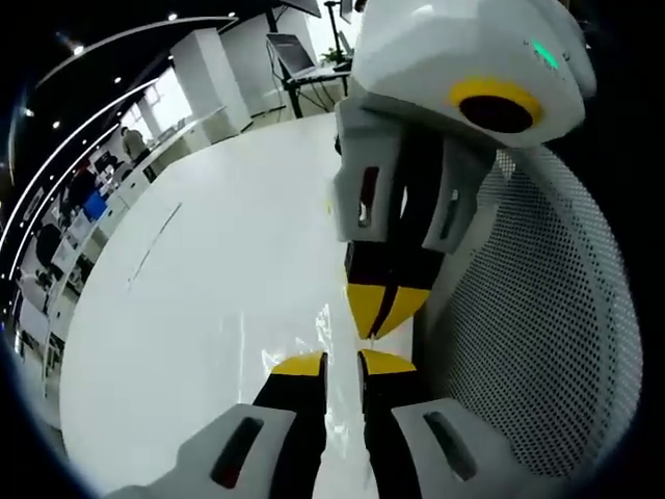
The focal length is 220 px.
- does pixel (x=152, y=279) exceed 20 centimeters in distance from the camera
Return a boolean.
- True
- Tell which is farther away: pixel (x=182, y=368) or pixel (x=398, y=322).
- My answer is pixel (x=182, y=368).
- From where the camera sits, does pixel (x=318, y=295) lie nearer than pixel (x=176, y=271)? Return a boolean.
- True
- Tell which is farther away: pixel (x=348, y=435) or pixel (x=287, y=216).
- Looks like pixel (x=287, y=216).
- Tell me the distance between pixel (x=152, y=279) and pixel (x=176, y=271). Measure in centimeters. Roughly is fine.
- About 9 centimeters, straight-line.
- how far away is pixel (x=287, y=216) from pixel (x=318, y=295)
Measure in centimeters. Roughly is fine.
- Just about 16 centimeters.
